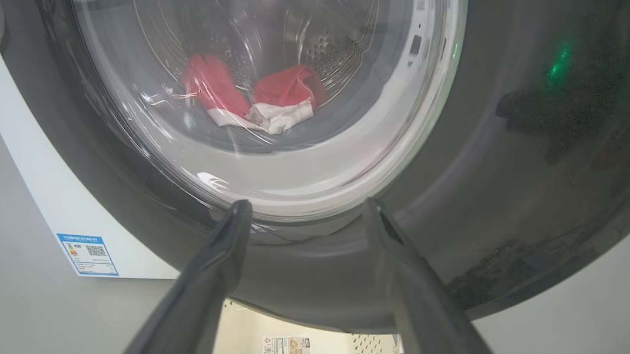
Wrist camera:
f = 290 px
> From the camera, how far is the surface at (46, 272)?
about 20.6 inches
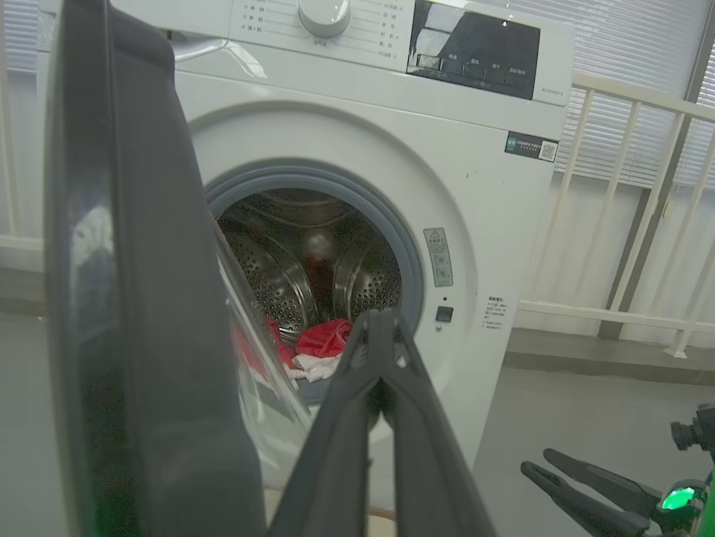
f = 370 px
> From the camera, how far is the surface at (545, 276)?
about 55.2 inches
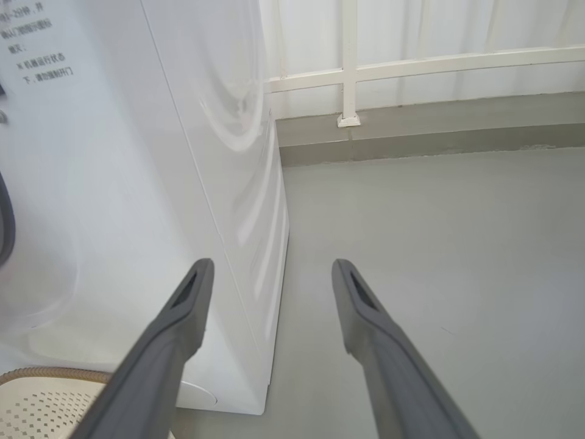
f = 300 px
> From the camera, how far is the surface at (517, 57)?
about 34.8 inches
